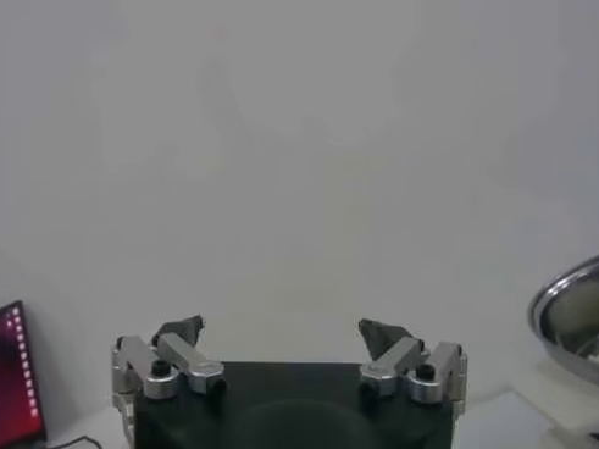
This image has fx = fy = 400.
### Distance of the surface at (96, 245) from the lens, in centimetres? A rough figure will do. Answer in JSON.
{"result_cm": 70}

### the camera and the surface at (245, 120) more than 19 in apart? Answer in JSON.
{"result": true}

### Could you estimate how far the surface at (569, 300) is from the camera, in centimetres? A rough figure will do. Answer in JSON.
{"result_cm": 44}

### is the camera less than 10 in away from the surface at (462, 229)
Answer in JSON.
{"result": false}

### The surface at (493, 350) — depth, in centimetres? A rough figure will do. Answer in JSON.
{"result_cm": 66}

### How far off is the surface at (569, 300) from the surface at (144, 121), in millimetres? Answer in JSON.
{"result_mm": 652}

